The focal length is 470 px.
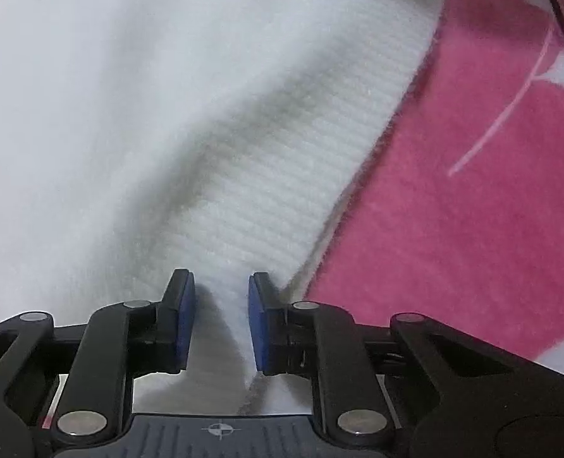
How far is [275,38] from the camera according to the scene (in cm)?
20.8

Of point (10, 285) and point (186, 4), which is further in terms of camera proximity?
point (186, 4)

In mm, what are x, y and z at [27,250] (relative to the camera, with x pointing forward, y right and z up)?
(173, -103, -11)

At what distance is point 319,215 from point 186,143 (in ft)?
0.192

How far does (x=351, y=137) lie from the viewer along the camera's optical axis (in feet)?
0.593

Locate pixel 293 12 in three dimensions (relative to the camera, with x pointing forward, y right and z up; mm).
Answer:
(216, 8, 106)

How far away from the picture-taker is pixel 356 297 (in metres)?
0.158

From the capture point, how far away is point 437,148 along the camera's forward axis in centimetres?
17.9

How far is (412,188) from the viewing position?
0.172m

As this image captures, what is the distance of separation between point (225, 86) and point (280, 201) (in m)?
0.060

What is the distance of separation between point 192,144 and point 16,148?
0.339 feet

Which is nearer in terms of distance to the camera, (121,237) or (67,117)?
(121,237)

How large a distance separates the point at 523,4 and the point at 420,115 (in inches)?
4.13

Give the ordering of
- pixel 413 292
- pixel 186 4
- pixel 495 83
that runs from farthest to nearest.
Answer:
pixel 186 4
pixel 495 83
pixel 413 292

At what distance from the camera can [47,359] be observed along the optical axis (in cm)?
8.6

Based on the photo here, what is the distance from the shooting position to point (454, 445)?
6.1 cm

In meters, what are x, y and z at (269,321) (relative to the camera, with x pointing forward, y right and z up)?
(0.114, -0.003, -0.023)

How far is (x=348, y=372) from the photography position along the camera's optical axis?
82 millimetres

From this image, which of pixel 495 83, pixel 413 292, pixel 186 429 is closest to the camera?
pixel 186 429

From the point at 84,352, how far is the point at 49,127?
0.166 m

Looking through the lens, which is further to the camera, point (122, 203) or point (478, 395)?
point (122, 203)

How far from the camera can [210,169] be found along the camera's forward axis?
6.91 inches

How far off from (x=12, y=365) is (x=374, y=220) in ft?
0.423
